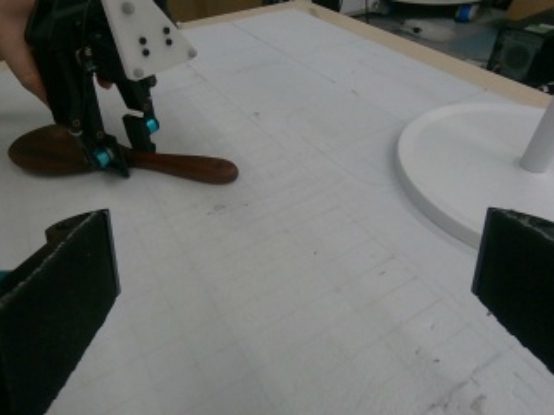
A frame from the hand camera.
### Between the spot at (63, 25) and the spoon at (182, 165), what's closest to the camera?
The spot at (63, 25)

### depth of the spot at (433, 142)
About 0.332 metres

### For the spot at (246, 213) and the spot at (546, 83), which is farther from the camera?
The spot at (546, 83)

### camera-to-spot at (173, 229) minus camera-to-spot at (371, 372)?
About 0.076 metres

